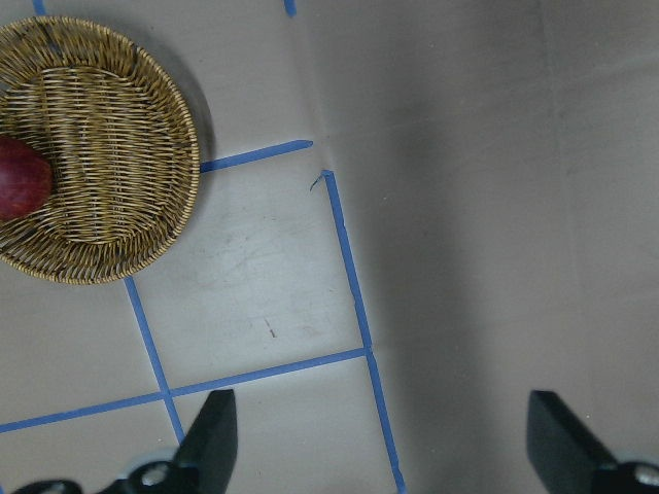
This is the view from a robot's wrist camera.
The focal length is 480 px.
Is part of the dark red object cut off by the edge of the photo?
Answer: Yes, it is cut off by the left edge.
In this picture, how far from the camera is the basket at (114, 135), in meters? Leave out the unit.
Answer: 0.48
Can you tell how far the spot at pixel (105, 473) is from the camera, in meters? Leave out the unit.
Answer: 0.56
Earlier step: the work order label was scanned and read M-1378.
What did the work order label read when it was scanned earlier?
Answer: M-1378
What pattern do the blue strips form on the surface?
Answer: They form a grid of box-like sections.
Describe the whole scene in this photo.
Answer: A woven basket holding a dark red, rounded object sits at the upper left of a pale grey surface. Strips of blue tape mark out a grid on part of the surface, while the right side is mostly bare. Dark gripper fingers show at the bottom edge.
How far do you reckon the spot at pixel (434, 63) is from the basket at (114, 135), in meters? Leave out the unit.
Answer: 0.32
